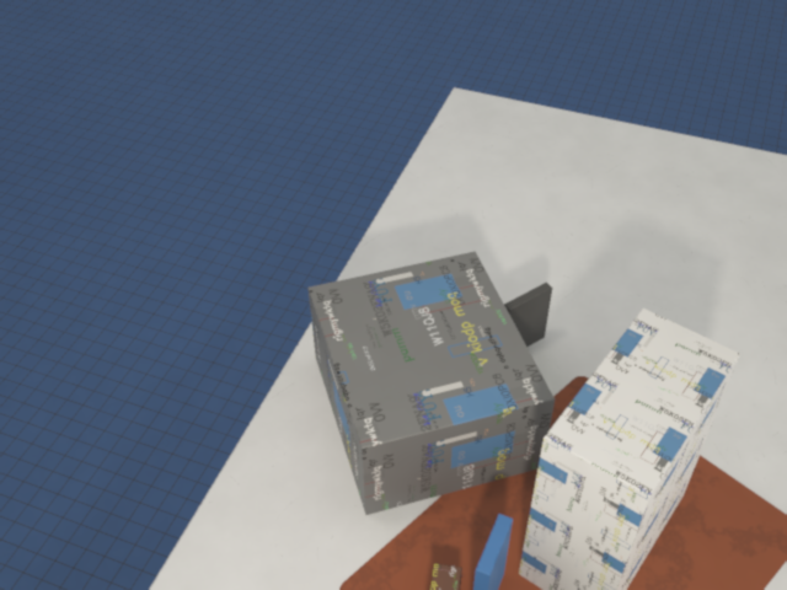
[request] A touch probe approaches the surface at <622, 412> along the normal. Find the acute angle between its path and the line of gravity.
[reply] Approximately 0°
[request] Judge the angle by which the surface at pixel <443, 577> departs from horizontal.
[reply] Approximately 0°
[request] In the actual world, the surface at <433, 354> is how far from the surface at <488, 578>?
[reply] Approximately 18.7 centimetres
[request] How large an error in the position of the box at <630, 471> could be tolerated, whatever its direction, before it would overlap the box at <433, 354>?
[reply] Approximately 3.4 centimetres
